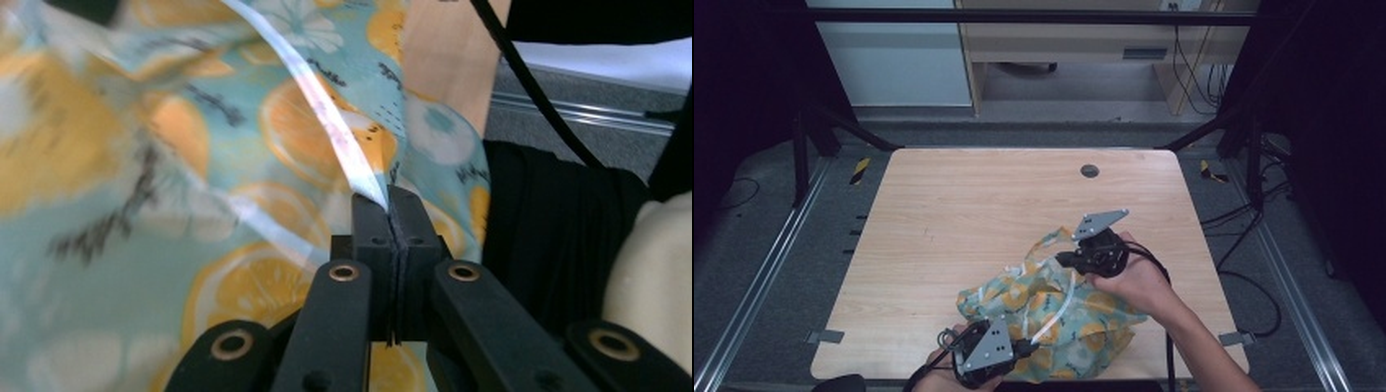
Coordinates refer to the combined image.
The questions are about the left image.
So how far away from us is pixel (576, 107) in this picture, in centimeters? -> roughly 113.7 cm
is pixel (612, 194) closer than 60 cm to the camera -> yes
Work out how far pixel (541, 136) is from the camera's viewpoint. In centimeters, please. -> roughly 110.1 cm
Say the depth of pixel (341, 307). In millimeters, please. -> roughly 64 mm
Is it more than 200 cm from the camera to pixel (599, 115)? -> no
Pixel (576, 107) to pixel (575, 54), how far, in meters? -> roughly 0.183 m
